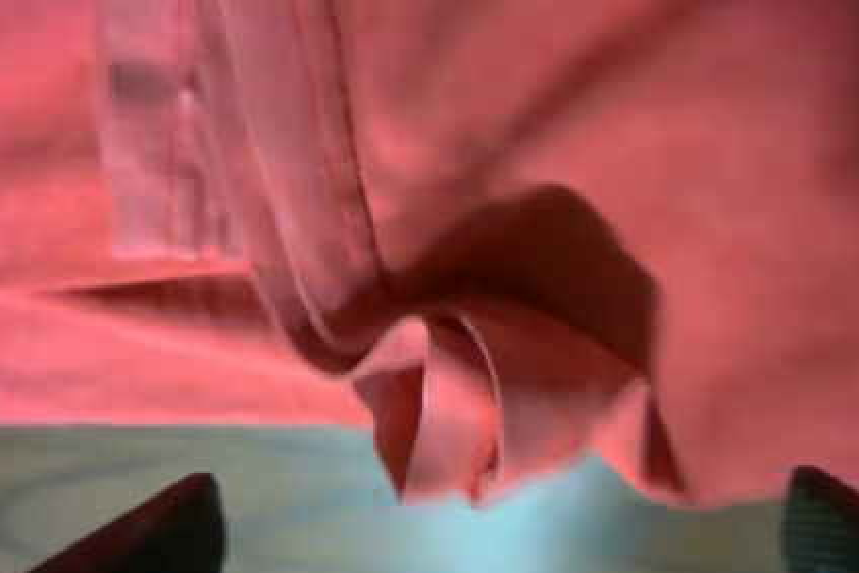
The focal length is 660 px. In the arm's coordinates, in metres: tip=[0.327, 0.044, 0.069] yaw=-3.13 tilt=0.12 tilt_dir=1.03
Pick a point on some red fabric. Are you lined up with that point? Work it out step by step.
Red fabric: pixel (525, 190)
Spot straight below the gripper: (512, 346)
Gap right in the image ≈ 0.001 m
Gap up in the image ≈ 0.021 m
Image right, in the arm's axes = (cos(yaw), sin(yaw)) = (cos(-3.13), sin(-3.13)) = (-1.000, -0.012)
Image up, in the arm's axes = (-sin(yaw), cos(yaw)) = (0.012, -1.000)
Move = gap right × image right + gap up × image up = 0.001 × (-1.000, -0.012) + 0.021 × (0.012, -1.000) = (-0.001, -0.021) m
Target = tip + move = (0.327, 0.044) + (-0.001, -0.021) = (0.326, 0.023) m
Length of the move = √((-0.001)² + (-0.021)²) = 0.021 m
Lined up (within 0.02 m)? 0.021 ≥ 0.02, so no
